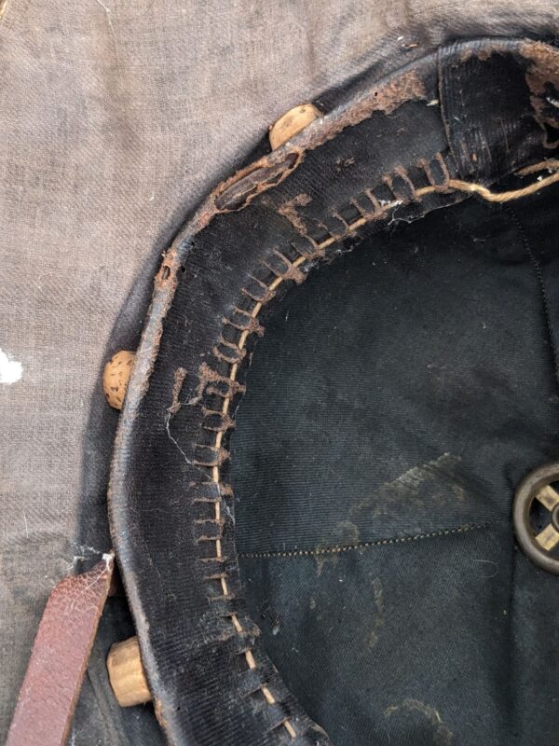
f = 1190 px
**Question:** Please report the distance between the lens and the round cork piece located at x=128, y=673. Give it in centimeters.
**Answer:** 25.7

